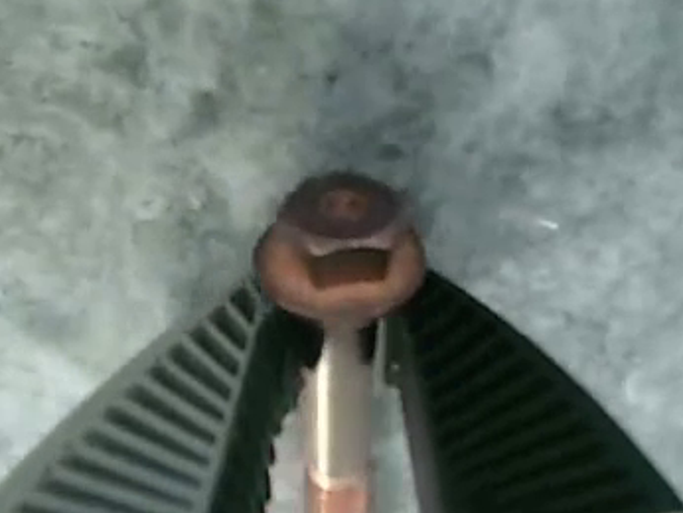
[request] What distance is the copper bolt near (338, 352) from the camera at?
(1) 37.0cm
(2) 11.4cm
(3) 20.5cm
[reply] (2)
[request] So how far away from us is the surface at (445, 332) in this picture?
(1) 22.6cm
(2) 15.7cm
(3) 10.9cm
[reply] (3)
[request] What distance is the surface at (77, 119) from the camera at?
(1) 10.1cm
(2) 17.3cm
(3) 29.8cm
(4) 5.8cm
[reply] (1)
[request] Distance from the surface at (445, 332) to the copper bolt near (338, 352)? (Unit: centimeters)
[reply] 1.4cm
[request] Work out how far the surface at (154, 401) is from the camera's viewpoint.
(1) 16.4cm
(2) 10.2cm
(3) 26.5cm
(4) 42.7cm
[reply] (2)
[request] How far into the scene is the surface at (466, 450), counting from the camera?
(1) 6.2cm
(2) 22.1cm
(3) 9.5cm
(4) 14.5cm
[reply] (3)
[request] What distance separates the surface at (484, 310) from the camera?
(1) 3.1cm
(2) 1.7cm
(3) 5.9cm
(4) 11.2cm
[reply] (4)
